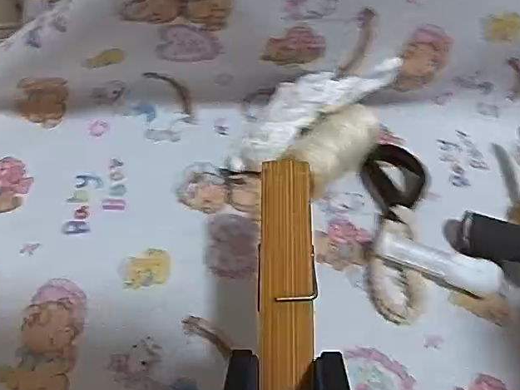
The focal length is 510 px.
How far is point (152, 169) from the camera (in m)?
0.21
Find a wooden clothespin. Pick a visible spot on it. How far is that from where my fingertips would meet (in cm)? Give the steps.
Where the fingertips would meet: pixel (278, 366), depth ≈ 13.1 cm
Wooden clothespin: pixel (286, 278), depth ≈ 12.9 cm
Forward = object depth − fingertip depth = 12.9 − 13.1 = -0.2 cm
Right of the fingertips ≈ 0.2 cm
Down from the fingertips ≈ -2.3 cm
Straight-line distance = √(forward² + right² + down²) = √((-0.2)² + 0.2² + (-2.3)²) = 2.3 cm
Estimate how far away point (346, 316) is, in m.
0.18
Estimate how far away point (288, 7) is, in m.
0.17
